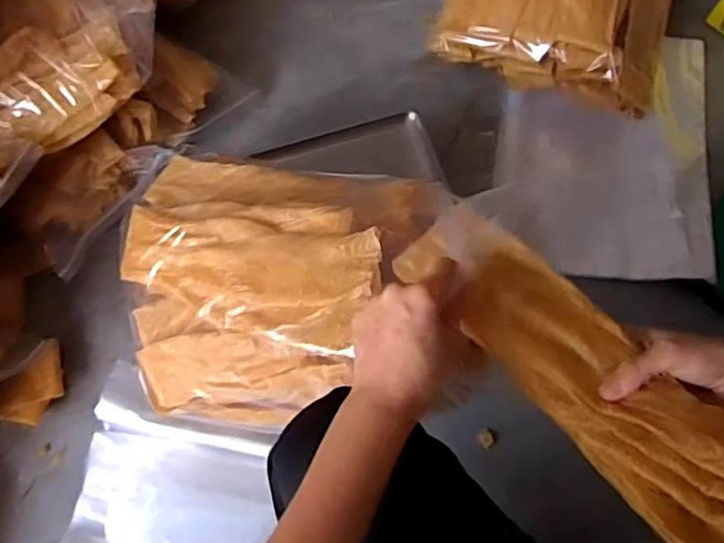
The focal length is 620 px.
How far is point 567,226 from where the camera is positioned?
2.929 ft

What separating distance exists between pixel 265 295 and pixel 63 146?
401mm

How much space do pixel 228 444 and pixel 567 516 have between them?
0.445 m

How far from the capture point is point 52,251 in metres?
0.862

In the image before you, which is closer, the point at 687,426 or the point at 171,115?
the point at 687,426

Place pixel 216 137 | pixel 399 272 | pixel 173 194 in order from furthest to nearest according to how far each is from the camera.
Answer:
pixel 216 137
pixel 173 194
pixel 399 272

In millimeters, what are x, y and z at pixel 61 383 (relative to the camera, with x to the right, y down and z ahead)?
(-407, 151, 855)

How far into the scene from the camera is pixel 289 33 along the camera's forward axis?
1025 mm

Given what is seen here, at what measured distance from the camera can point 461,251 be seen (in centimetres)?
50.3

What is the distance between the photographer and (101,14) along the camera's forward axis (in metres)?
0.736

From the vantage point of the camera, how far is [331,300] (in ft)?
1.819

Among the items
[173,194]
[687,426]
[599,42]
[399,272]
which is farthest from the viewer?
[599,42]

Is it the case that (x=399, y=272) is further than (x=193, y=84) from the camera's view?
No

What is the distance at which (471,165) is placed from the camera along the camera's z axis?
93.4cm

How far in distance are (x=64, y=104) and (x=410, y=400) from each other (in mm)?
618

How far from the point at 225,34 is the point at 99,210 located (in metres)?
0.359

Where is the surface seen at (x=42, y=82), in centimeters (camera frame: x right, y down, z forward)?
(-39.3, -23.3, 76.5)

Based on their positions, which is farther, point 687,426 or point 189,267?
point 189,267

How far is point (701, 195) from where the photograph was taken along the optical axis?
928 mm

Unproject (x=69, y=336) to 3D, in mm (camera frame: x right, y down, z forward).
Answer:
(-417, 93, 898)

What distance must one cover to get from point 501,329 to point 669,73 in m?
0.767

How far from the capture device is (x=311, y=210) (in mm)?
626

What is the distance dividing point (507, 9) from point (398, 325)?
0.644 metres
